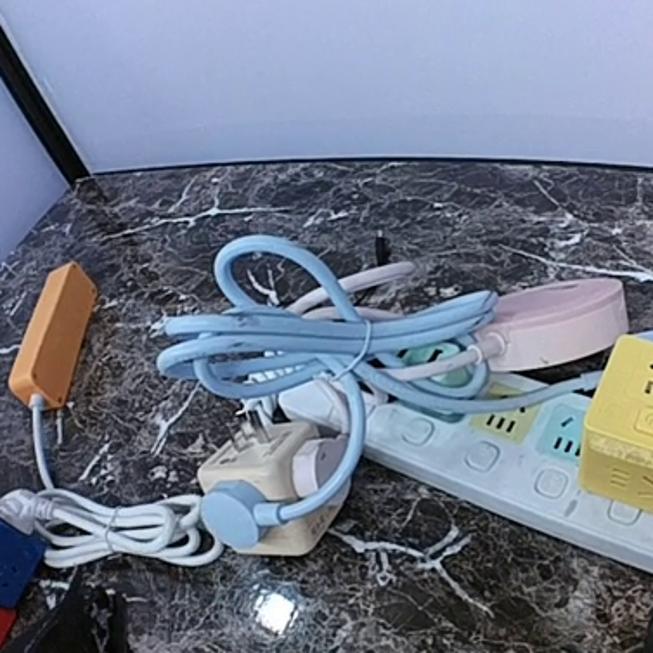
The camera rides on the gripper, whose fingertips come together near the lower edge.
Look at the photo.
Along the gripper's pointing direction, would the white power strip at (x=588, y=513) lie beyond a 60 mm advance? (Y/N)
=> Y
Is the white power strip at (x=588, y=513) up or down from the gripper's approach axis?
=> down
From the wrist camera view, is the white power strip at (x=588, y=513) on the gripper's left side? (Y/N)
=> N
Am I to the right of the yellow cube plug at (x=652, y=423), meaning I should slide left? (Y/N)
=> N
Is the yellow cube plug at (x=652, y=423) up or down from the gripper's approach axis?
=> down
